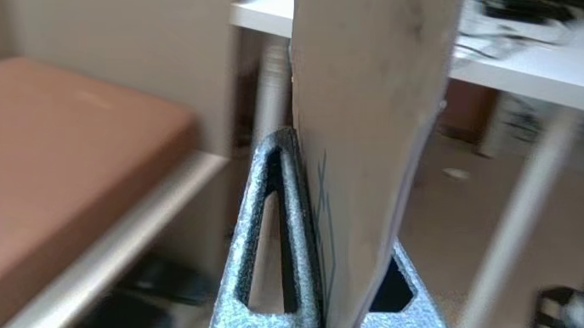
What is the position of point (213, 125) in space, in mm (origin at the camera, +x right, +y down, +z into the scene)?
(-149, -73, 1029)

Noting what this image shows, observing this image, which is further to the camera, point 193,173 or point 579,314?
point 193,173

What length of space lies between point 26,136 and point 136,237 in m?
0.238

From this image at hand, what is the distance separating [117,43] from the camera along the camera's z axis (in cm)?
101.1

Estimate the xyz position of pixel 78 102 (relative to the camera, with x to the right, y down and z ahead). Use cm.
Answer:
(-38.1, -11.0, 95.7)

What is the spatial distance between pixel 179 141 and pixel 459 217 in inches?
39.26

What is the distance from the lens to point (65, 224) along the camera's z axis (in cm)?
71.2

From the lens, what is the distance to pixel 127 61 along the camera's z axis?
3.363ft

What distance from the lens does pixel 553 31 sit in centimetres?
93.0

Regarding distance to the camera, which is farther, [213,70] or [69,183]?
[213,70]

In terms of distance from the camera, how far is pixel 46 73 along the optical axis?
102.0 centimetres

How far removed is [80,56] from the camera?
1.054 meters

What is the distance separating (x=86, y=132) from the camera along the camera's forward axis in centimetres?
88.1

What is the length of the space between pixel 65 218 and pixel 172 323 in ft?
1.565

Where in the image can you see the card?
(378,67)

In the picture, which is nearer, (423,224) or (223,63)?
(223,63)

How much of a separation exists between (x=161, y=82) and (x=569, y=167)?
157.6cm

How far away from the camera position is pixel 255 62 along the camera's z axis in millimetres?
1038
